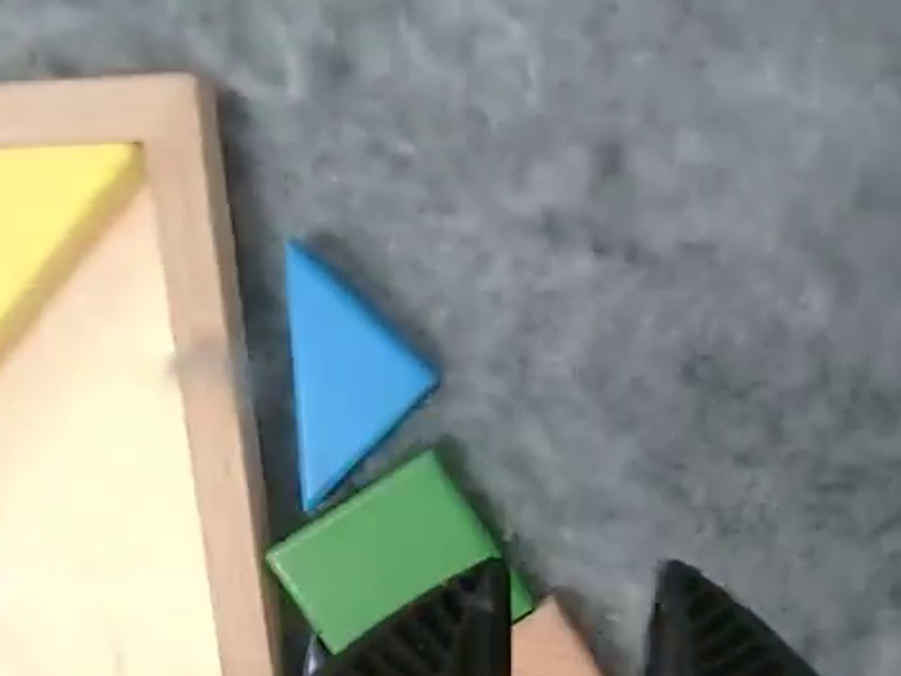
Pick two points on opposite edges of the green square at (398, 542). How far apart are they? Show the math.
Physical span ≈ 3.5 cm
Endpoints: (299, 606), (465, 501)
Span in the image = √((465 − 299)² + (606 − 501)²) = 196 px
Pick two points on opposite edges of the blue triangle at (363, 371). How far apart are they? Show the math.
Physical span ≈ 2.4 cm
Endpoints: (292, 377), (434, 367)
Span in the image = √((434 − 292)² + (377 − 367)²) = 142 px
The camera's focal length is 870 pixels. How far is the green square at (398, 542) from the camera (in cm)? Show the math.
Depth = focal length × physical span / span in the image = 870 × 3.5 / 196 = 15.5 cm
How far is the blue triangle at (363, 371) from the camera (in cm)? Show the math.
Depth = focal length × physical span / span in the image = 870 × 2.4 / 142 = 14.7 cm
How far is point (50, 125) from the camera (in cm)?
14.0
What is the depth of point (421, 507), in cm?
15.2
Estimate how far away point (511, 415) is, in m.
0.158
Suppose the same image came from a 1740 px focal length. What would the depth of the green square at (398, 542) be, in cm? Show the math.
Depth = focal length × physical span / span in the image = 1740 × 3.5 / 196 = 31.1 cm
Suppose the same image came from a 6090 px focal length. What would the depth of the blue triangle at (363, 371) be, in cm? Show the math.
Depth = focal length × physical span / span in the image = 6090 × 2.4 / 142 = 102.9 cm
